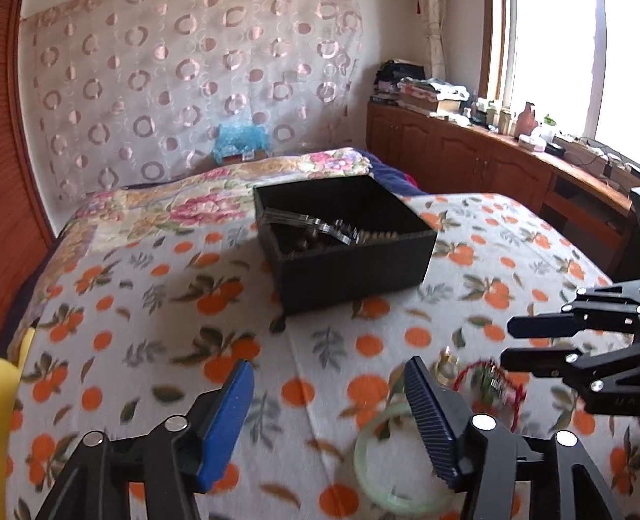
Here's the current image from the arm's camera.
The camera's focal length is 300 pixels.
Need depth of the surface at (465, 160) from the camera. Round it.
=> around 145 cm
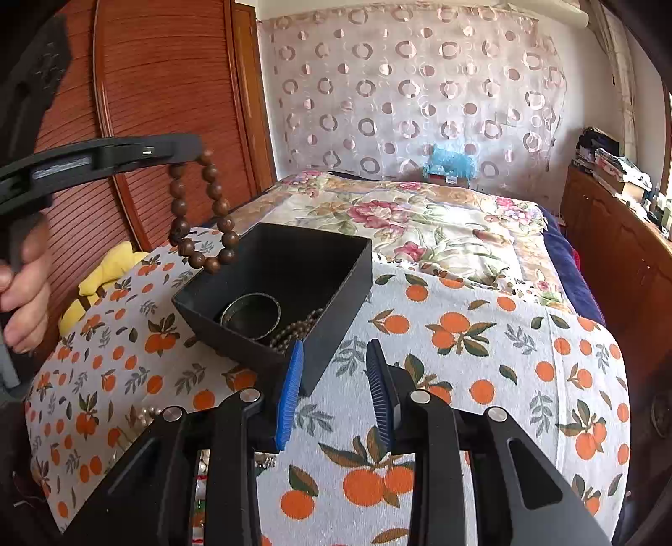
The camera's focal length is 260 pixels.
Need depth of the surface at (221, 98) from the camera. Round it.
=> around 90 cm
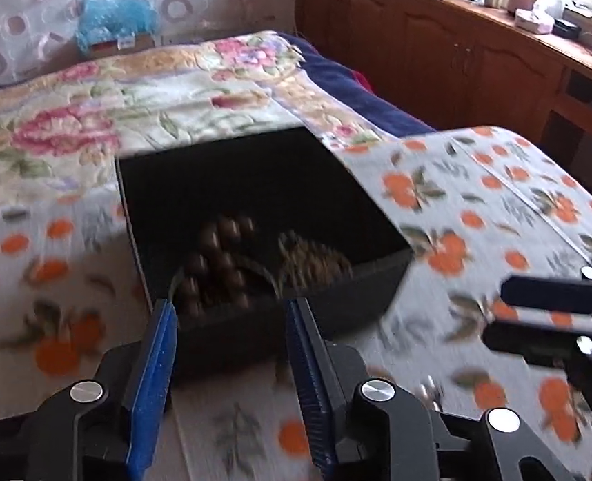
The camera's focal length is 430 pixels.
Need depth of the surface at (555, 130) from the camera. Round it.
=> around 119 cm
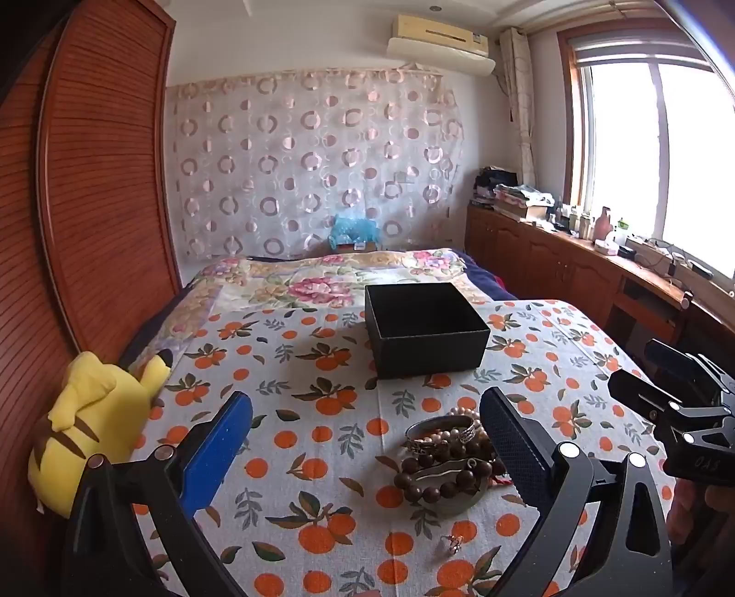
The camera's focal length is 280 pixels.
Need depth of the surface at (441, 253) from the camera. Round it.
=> around 158 cm
